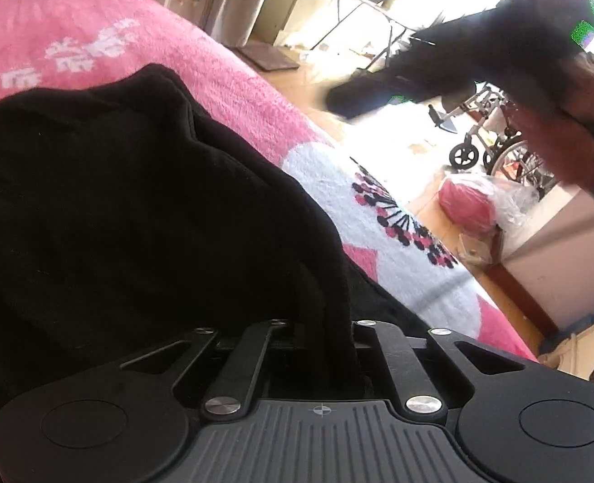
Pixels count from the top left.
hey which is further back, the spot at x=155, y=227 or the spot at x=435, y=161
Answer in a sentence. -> Of the spot at x=155, y=227 and the spot at x=435, y=161, the more remote from the camera is the spot at x=435, y=161.
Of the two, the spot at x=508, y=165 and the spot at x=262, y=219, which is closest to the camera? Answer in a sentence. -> Comparing the spot at x=508, y=165 and the spot at x=262, y=219, the smaller distance from the camera belongs to the spot at x=262, y=219.
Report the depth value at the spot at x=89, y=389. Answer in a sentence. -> From where the picture was taken, the spot at x=89, y=389 is about 6.3 centimetres away.
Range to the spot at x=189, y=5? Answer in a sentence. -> In this image, the depth of the spot at x=189, y=5 is roughly 120.8 centimetres.
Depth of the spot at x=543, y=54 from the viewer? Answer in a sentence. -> From the lens, the spot at x=543, y=54 is about 11.9 centimetres away.
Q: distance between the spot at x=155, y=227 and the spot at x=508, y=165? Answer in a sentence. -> The Euclidean distance from the spot at x=155, y=227 to the spot at x=508, y=165 measures 180.3 centimetres.
